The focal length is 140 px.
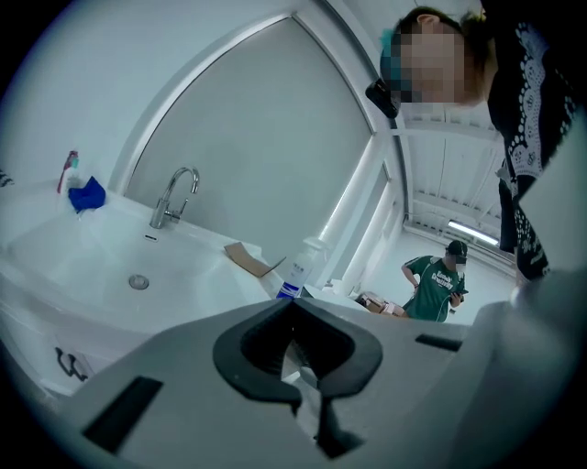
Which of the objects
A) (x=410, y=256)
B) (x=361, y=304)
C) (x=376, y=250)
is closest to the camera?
(x=361, y=304)

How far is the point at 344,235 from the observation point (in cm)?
138.4

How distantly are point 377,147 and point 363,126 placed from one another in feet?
0.996

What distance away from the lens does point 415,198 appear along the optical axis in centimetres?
234.5

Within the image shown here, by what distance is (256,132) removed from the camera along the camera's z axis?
715mm

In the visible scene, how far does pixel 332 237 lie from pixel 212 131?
4.359 ft

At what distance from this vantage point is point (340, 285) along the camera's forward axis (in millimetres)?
2160

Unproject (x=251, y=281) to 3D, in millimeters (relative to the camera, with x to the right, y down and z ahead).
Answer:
(-147, 184, 481)

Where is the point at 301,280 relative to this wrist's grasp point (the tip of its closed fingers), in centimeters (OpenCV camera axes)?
(2.1, 9.6, 29.5)

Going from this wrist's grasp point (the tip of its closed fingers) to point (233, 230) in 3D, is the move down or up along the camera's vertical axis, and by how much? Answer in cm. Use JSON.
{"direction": "up", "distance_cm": 6.3}

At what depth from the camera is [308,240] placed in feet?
1.388

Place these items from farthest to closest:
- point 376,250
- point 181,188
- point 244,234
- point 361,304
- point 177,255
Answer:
point 376,250 > point 361,304 > point 244,234 > point 181,188 > point 177,255

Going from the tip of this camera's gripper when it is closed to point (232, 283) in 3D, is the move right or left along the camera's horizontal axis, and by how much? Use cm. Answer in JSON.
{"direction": "left", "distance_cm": 19.7}

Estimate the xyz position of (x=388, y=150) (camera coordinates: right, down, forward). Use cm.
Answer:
(138.1, -116.3, 156.9)

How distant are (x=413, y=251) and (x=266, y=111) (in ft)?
14.116

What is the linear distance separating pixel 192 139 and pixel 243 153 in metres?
0.293

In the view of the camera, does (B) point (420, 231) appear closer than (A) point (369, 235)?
No

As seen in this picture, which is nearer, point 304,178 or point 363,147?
point 304,178

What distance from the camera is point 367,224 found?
6.891 feet

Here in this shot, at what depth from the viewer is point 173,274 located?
29.4 centimetres

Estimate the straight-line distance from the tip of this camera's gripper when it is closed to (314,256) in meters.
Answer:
0.314

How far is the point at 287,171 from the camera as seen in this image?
94.7 cm

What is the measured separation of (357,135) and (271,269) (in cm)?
162.9

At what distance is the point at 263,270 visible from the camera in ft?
1.913

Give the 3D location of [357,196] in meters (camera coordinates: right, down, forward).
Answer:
(0.702, -0.380, 1.377)

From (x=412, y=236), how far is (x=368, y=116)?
11.139 feet

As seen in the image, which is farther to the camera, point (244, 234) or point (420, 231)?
point (420, 231)
